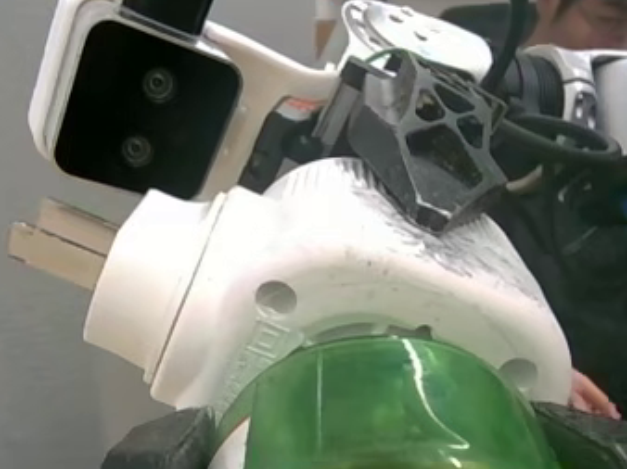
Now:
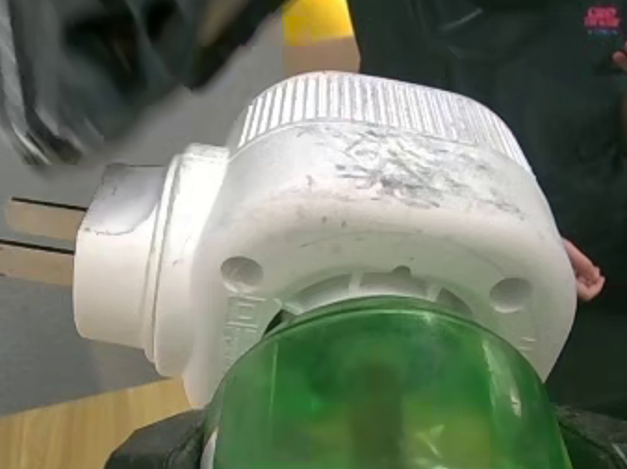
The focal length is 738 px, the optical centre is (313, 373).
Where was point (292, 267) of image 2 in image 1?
moved
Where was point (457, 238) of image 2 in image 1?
moved
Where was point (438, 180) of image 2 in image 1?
moved
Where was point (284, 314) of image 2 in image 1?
moved
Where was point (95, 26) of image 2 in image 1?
moved
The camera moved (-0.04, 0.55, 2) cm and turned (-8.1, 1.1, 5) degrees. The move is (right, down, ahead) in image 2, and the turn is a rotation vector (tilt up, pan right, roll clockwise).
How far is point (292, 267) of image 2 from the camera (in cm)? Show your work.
In image 1: it moved, so can't triangulate
Depth by eye: about 8.8 cm
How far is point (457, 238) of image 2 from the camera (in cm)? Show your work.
In image 1: it moved, so can't triangulate
Depth by eye: about 8.6 cm
